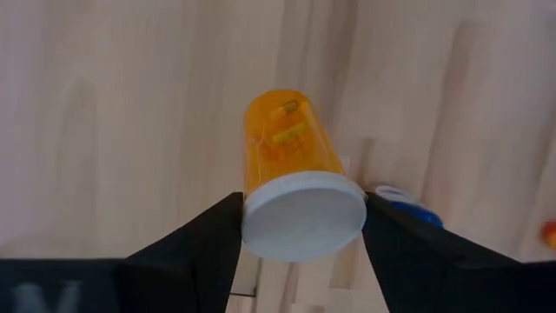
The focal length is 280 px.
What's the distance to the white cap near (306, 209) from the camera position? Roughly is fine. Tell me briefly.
Roughly 4 inches.

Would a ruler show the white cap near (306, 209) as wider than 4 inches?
no

